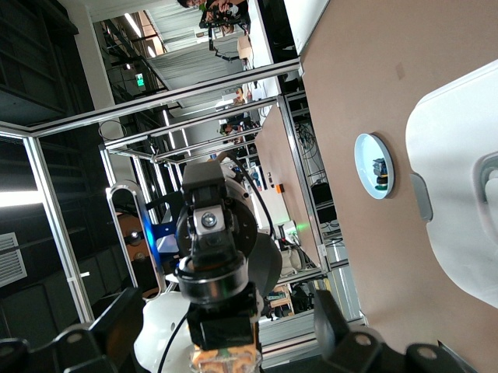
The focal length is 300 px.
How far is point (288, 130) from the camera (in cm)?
204.9
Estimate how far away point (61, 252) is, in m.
1.221
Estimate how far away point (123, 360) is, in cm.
12.6
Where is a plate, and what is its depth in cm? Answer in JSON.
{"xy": [372, 157], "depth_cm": 81.0}
